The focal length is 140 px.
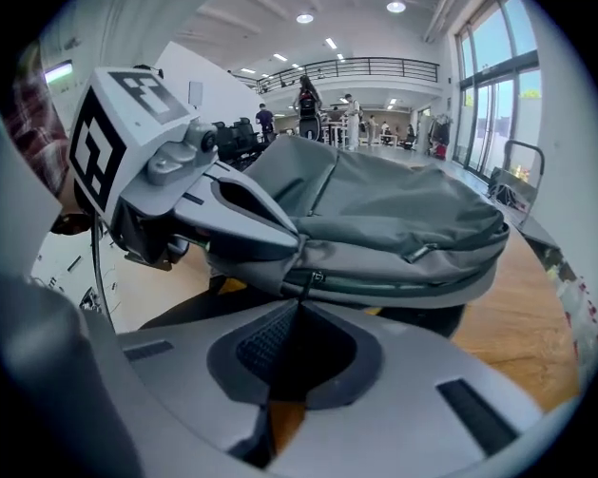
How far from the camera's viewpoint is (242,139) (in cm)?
264.1

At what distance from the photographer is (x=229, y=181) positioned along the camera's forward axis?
4.40 inches

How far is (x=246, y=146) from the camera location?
271.8cm

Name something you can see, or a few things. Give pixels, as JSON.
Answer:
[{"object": "slider", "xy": [318, 277]}]

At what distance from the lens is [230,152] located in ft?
8.504

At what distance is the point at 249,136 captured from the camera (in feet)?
8.773
